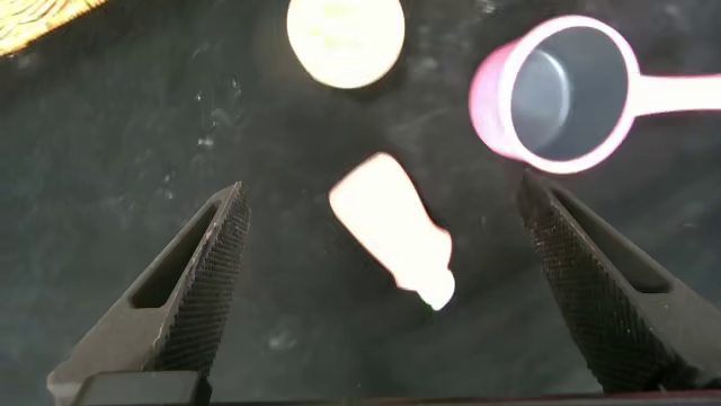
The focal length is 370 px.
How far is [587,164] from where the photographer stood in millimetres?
225

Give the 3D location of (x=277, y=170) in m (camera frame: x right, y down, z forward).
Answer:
(-0.053, -0.021, 0.255)

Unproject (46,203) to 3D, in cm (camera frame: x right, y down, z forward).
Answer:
(-20.4, 0.1, 24.0)

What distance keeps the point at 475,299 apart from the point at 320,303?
0.126 m

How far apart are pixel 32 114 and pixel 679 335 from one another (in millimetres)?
319

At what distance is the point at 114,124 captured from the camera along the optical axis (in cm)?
23.5

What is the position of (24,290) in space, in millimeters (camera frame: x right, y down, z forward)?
(-227, 61, 249)

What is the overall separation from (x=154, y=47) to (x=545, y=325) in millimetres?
363

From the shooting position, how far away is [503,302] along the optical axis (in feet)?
0.980

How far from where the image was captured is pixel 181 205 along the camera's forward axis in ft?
0.825

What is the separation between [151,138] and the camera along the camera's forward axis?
240mm

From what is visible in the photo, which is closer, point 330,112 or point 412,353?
point 330,112

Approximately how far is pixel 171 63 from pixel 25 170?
119 mm

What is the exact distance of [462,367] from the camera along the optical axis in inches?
12.07

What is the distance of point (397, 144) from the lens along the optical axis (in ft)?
0.858

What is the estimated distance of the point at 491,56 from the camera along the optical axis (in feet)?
0.810

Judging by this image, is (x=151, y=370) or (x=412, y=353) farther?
(x=412, y=353)

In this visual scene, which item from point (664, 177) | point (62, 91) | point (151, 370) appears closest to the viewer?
point (151, 370)

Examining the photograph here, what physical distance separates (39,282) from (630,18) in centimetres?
45.9

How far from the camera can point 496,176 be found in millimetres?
276

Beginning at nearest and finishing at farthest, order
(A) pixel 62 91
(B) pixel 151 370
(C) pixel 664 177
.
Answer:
1. (B) pixel 151 370
2. (A) pixel 62 91
3. (C) pixel 664 177

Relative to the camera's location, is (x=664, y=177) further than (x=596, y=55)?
Yes

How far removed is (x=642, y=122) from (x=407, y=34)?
199 millimetres
